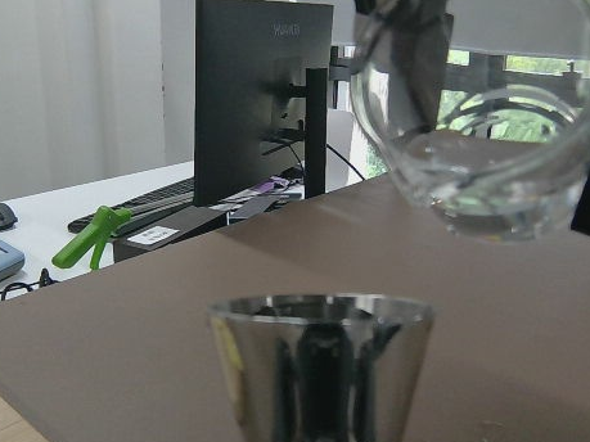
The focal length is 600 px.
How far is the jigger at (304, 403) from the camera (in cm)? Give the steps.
Physical size: about 4.3 cm
Opposite edges: (232, 403), (411, 403)
Apparent size = 411 - 232 = 179 px
Distance from the camera = focal length * physical size / apparent size = 600 * 4.3 / 179 = 14.4 cm
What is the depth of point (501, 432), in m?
0.49
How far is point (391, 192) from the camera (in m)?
1.16
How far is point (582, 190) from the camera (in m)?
0.13
